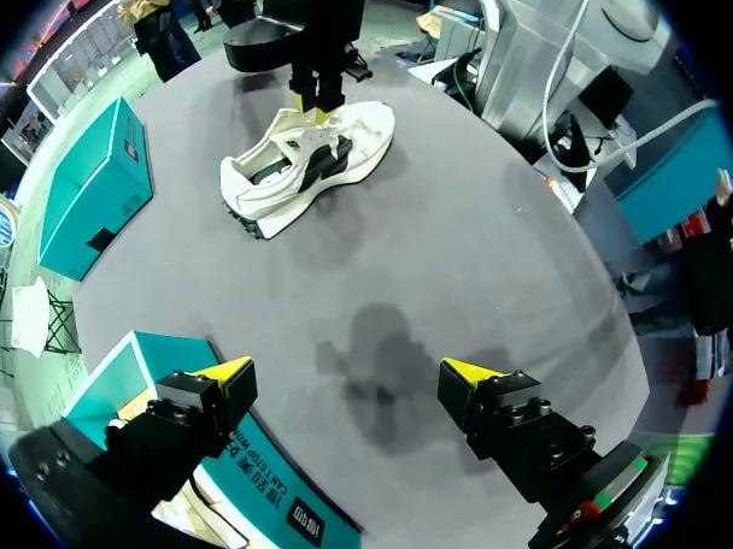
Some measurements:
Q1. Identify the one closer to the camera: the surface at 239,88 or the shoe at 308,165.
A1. the shoe at 308,165

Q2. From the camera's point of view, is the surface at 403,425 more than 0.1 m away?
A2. yes

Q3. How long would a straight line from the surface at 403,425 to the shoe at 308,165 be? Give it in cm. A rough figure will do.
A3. approx. 34 cm

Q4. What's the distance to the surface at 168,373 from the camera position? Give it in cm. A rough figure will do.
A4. approx. 17 cm

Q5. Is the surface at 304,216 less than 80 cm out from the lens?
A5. yes

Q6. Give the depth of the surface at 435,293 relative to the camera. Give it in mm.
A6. approx. 323 mm

